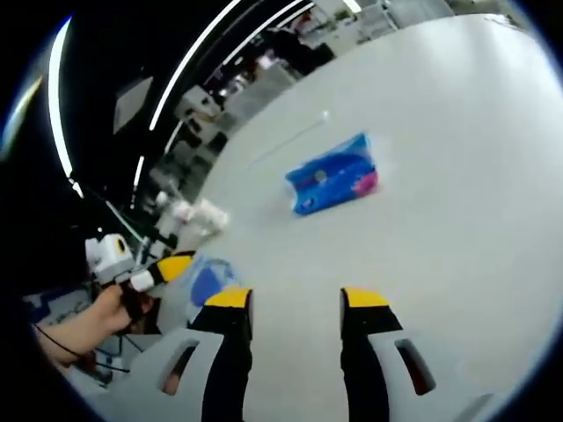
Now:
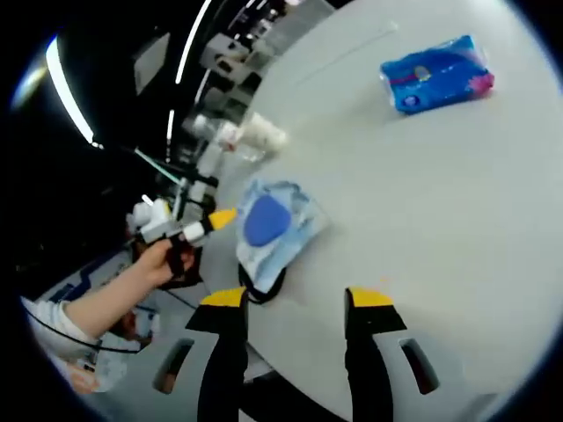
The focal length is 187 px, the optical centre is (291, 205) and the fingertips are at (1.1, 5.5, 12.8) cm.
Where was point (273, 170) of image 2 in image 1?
[214, 249]
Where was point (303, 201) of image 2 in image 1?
[230, 278]
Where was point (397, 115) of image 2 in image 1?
[298, 214]
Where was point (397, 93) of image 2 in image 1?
[299, 197]
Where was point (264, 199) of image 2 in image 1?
[206, 271]
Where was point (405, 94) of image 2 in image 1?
[305, 197]
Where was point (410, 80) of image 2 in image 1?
[311, 184]
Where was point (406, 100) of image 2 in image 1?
[304, 203]
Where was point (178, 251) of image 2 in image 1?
[134, 298]
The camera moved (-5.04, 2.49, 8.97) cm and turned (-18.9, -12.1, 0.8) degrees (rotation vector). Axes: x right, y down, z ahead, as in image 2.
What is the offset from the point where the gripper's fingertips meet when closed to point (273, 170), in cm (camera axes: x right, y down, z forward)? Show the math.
In image 1: (214, 249)
Lens distortion: too large to triangulate
Estimated depth ≈ 35.1 cm
Right of the camera ≈ -3.5 cm
Down from the camera ≈ -6.7 cm
From the fingertips = (right, down, depth) - fingertips = (-3.5, -6.7, 35.1) - (1.1, 5.5, 12.8) = (-4.6, -12.2, 22.3) cm
Would the fingertips close on that exact spot? no
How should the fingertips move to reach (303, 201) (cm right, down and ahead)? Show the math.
In image 1: (230, 278)
Lens distortion: too large to triangulate
Estimated depth ≈ 23.7 cm
Right of the camera = (x - centre x) * depth / focal length = (303 - 291) * 23.7 / 187 = 1.5 cm
Down from the camera = (y - centre y) * depth / focal length = (201 - 205) * 23.7 / 187 = -0.5 cm
From the fingertips = (right, down, depth) - fingertips = (1.5, -0.5, 23.7) - (1.1, 5.5, 12.8) = (0.4, -6.0, 10.9) cm
Would the fingertips close on that exact spot? no
